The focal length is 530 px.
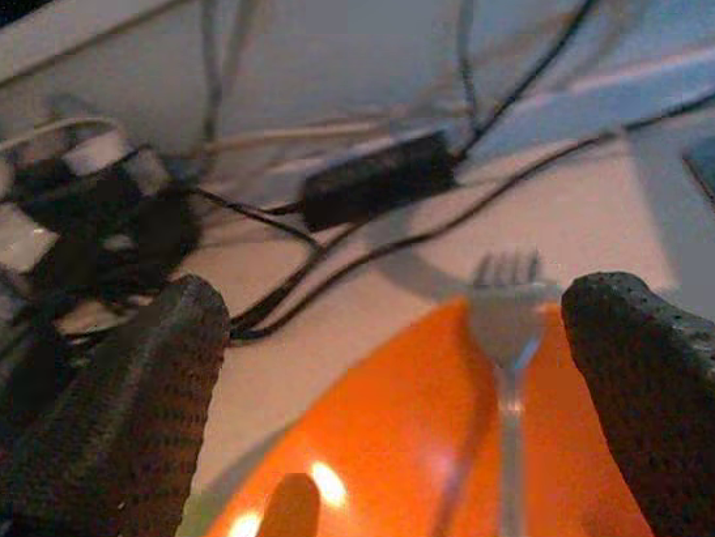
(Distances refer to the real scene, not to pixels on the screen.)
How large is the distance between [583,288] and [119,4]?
0.45 m

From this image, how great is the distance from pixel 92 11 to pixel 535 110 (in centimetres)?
36.2

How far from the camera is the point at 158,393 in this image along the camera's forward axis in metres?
0.07

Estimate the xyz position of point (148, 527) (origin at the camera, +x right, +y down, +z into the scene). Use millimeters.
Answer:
(-26, 33, 66)

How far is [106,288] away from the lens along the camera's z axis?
434mm

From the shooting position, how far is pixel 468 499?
0.17 m

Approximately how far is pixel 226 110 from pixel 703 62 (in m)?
0.36

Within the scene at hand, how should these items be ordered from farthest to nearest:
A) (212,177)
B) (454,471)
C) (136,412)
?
(212,177)
(454,471)
(136,412)

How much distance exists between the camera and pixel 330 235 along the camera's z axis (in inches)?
16.24

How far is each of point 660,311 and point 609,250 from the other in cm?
23.3

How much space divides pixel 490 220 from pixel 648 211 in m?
0.09

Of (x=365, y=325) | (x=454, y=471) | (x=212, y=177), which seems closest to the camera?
(x=454, y=471)

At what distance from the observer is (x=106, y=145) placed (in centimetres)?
43.4

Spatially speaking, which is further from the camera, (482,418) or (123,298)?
(123,298)

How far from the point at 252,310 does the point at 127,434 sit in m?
0.30

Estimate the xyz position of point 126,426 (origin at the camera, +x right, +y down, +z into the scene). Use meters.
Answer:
(-0.027, 0.019, 0.062)

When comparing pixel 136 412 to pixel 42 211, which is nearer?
pixel 136 412

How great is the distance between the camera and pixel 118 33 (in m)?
0.43

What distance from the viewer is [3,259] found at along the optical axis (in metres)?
0.41

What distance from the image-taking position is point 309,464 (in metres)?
0.18

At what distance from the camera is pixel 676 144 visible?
1.118 ft

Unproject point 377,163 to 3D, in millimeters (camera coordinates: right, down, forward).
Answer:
(15, -82, 413)
